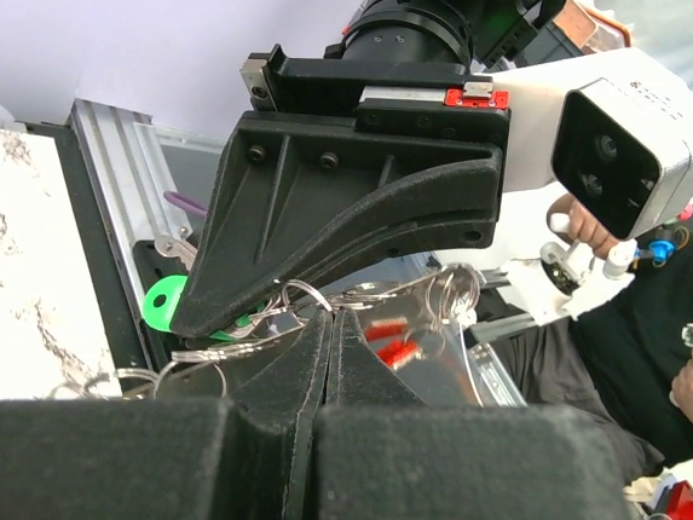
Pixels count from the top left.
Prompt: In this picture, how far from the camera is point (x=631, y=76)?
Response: around 14.1 cm

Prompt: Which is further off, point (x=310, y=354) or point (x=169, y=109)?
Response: point (x=169, y=109)

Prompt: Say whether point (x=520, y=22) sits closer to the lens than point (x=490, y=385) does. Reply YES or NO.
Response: YES

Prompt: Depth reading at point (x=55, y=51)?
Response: around 50.4 cm

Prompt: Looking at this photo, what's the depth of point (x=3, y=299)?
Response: around 38.7 cm

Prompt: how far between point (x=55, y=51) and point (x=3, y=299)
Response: around 28.1 cm

